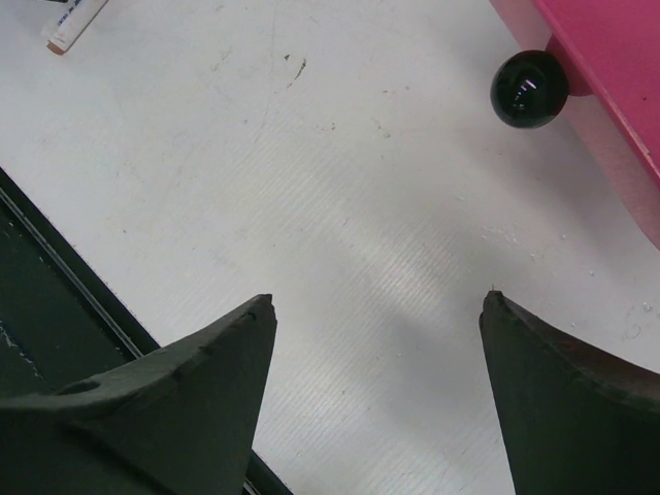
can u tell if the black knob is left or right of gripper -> right
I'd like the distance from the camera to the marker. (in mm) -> 386
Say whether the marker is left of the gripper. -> Yes.
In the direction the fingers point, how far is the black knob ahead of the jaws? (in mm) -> 76
